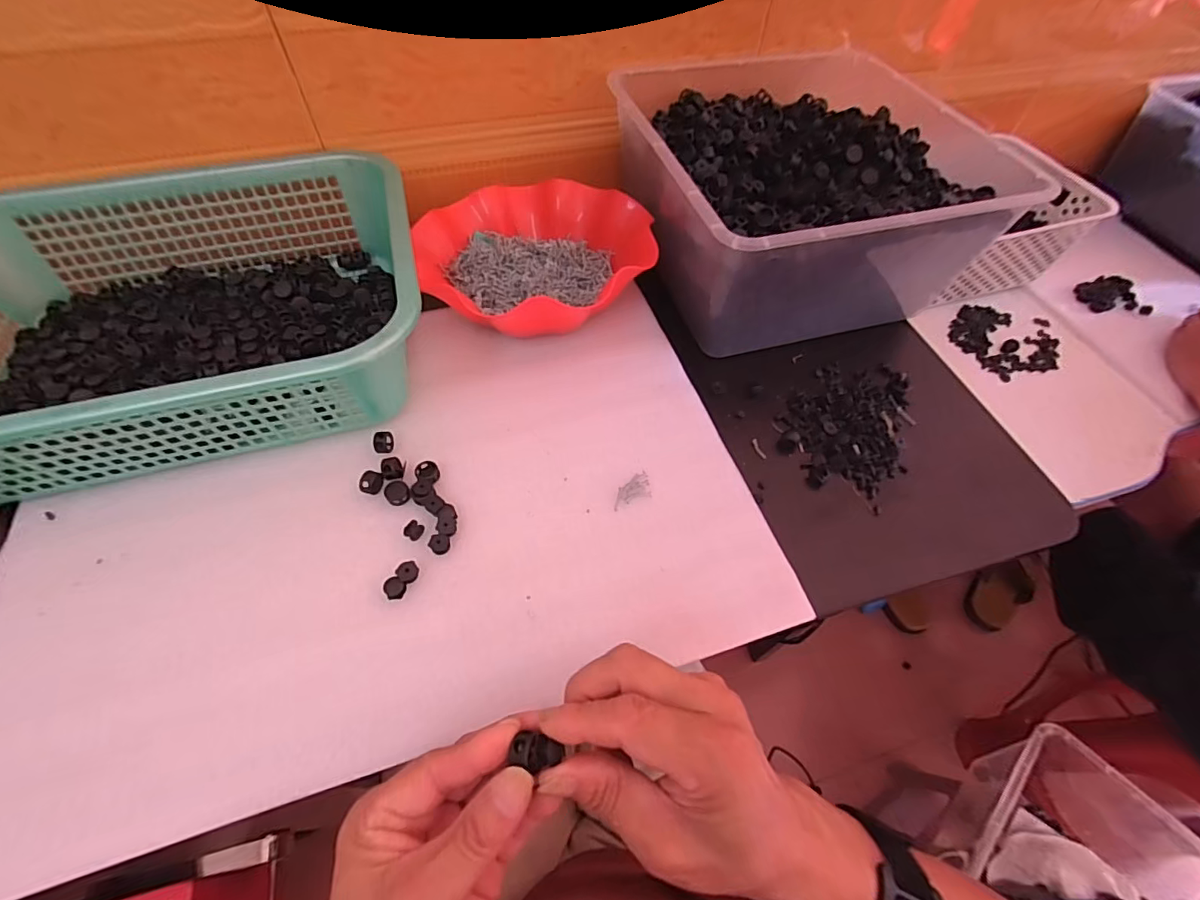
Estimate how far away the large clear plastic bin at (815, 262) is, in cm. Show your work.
Opposite edges: (622, 186), (1058, 186)
True size: about 43.1 cm
Size in pixels = 1058 - 622 = 436 px
Focal length: about 510 px
Distance = focal length * true size / size in pixels = 510 * 43.1 / 436 = 50.4 cm
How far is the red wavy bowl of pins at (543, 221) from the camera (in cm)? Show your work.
Opposite edges: (415, 270), (657, 247)
True size: about 23.1 cm
Size in pixels = sqrt((657 - 415)^2 + (270 - 247)^2) = 243 px
Distance = focal length * true size / size in pixels = 510 * 23.1 / 243 = 48.5 cm
